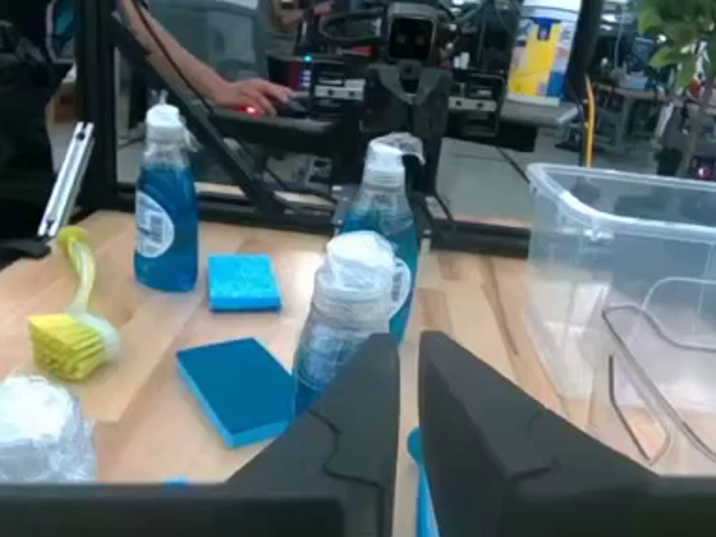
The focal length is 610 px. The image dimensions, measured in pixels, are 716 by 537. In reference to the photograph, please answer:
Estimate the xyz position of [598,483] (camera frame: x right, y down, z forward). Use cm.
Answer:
(2.3, 2.0, 5.8)

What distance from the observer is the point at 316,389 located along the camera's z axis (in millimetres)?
242

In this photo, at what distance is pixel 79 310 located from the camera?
49.1 centimetres

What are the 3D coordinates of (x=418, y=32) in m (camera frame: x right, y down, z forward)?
(0.056, -0.220, 0.563)

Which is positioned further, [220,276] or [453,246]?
[453,246]

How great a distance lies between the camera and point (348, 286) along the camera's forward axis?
0.233 meters

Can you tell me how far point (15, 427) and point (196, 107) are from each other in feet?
2.157

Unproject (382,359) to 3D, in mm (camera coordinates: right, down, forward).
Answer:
(4, 14, 93)

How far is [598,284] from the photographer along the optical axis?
0.421m

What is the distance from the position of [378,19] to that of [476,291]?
294mm

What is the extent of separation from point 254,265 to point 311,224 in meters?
0.170

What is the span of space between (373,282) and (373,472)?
174mm

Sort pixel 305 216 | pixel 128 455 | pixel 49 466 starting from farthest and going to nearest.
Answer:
pixel 305 216 → pixel 128 455 → pixel 49 466

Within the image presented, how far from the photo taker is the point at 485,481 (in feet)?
0.237

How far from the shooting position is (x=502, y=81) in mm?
576

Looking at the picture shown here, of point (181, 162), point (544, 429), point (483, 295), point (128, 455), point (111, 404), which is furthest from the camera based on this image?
point (483, 295)

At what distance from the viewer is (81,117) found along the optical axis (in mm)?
719

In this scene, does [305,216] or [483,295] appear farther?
[305,216]

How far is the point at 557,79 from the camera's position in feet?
3.874

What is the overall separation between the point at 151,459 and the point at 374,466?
1.074 ft

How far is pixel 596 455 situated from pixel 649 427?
1.409 ft

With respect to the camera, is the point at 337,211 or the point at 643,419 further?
the point at 337,211

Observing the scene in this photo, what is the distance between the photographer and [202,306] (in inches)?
21.29
